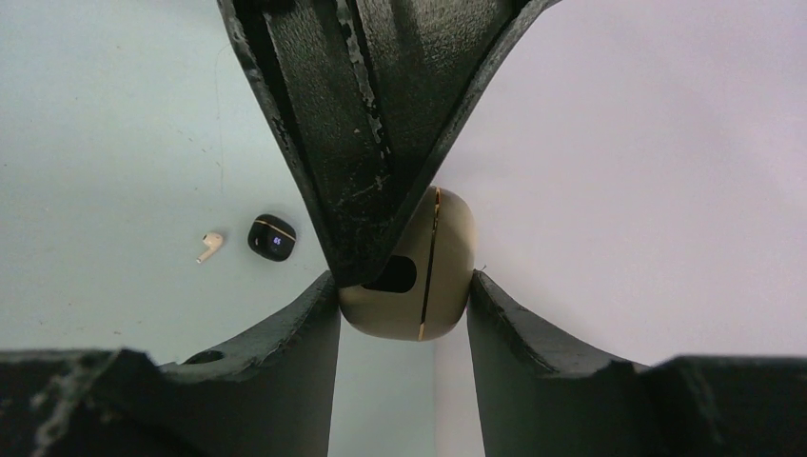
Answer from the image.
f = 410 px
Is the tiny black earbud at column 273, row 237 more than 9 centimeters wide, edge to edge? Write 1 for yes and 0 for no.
0
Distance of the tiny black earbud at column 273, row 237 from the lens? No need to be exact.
Roughly 17 inches from the viewpoint.
